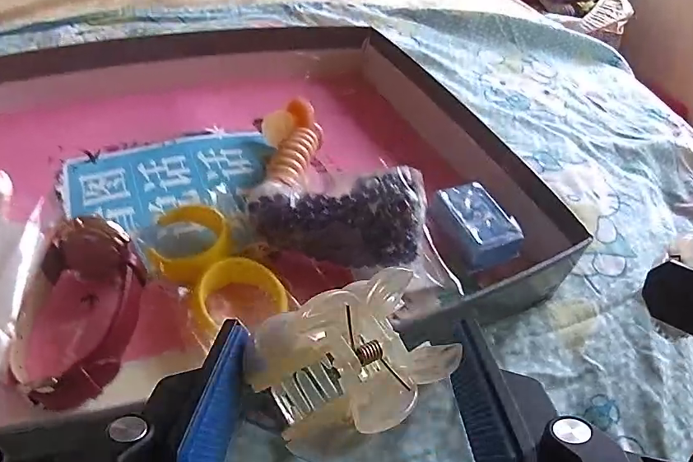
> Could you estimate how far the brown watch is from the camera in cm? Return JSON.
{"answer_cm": 17.0}
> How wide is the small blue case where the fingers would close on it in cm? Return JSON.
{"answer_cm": 4.4}
